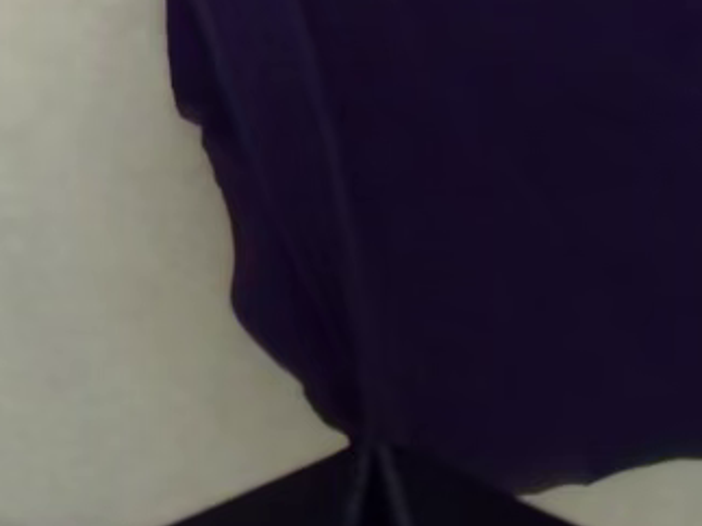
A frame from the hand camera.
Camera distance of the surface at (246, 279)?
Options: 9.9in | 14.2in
9.9in
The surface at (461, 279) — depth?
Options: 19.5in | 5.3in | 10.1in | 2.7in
10.1in
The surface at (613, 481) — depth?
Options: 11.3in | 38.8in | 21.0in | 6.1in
11.3in
